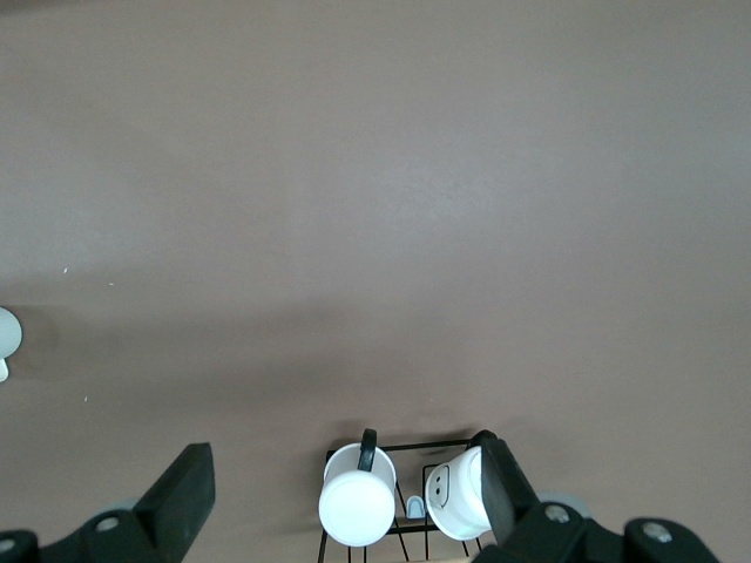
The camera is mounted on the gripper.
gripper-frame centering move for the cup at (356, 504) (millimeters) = 12 left; 235 down
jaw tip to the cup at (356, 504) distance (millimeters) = 406
